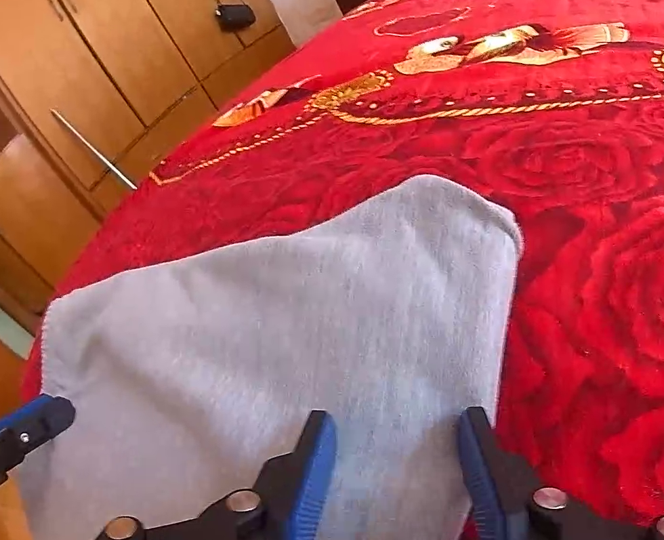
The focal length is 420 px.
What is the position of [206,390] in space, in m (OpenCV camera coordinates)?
(-0.047, 0.042, 0.143)

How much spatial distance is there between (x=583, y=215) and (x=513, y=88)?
0.129 m

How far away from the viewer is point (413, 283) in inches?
4.92

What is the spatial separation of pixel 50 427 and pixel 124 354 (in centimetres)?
7.8

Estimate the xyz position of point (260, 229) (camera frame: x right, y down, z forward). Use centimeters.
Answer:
(-3.8, -2.2, 22.1)

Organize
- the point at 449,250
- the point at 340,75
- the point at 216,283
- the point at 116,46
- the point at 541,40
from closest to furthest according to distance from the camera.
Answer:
the point at 449,250 < the point at 216,283 < the point at 541,40 < the point at 340,75 < the point at 116,46

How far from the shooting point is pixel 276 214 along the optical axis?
0.738 feet

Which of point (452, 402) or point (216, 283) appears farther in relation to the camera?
point (216, 283)

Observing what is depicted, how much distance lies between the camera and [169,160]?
1.554ft

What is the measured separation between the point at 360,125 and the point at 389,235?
0.156 meters

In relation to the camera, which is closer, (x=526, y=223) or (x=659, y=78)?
(x=526, y=223)

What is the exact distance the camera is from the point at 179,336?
0.539 feet

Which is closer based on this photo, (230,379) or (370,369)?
(370,369)

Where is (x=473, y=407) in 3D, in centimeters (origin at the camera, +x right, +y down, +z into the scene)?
(3.6, 3.5, 9.9)

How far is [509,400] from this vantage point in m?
0.104

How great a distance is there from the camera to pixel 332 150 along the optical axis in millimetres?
255

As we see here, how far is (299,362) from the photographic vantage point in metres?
0.130

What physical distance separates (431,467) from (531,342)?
0.047 m

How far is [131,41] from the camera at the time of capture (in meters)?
1.506

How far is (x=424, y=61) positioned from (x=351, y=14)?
659mm

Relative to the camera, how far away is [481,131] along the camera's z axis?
194 mm

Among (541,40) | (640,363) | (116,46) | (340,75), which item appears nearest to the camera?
(640,363)

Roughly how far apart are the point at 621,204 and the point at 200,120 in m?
2.019
